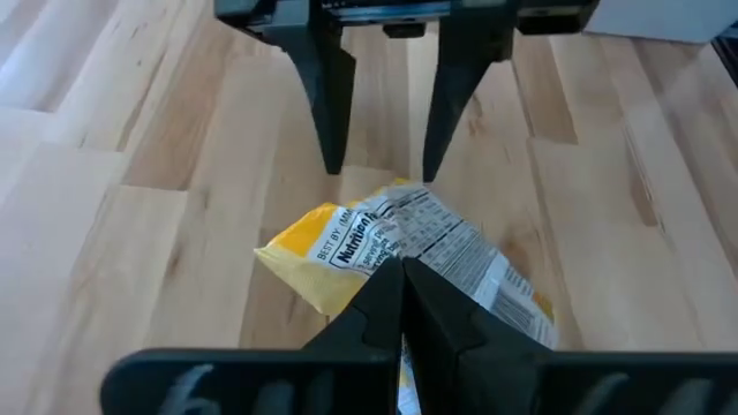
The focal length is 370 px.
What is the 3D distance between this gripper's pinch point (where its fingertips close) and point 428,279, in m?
0.02

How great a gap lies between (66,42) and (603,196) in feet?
1.28

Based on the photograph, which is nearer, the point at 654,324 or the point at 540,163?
the point at 654,324

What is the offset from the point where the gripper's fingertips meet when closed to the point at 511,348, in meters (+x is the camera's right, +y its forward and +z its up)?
(0.012, -0.051, -0.003)

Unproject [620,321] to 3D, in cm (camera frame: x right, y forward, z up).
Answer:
(14.8, 21.9, -6.5)

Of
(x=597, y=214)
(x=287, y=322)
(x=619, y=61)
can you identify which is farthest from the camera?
(x=619, y=61)

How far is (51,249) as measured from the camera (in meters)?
0.19

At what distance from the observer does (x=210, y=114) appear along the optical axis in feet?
0.80

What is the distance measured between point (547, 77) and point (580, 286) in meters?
0.18

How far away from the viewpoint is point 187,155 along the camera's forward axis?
0.23m

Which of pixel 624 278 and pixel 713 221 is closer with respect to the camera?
pixel 624 278

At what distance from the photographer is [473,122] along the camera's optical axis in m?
0.28

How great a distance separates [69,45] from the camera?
0.25 metres

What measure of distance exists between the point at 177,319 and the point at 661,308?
0.28 meters

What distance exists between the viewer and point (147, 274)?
192 mm

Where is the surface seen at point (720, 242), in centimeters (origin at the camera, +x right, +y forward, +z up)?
(24.3, 25.8, -2.2)

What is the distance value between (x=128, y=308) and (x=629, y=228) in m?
0.30

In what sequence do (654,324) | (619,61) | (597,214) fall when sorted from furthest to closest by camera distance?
(619,61) → (597,214) → (654,324)

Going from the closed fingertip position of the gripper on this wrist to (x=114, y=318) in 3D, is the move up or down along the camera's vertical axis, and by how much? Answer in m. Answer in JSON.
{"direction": "down", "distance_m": 0.033}

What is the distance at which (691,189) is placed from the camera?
27.7cm

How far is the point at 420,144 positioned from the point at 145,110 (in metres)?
0.18

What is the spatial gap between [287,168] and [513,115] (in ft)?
0.58

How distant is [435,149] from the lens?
18.1 centimetres

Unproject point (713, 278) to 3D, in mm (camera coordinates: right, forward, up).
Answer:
(225, 243, -45)

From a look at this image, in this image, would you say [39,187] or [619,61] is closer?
[39,187]

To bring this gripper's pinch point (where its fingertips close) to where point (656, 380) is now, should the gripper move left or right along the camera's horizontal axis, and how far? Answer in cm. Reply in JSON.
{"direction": "right", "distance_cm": 1.8}

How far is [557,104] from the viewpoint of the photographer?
299 mm
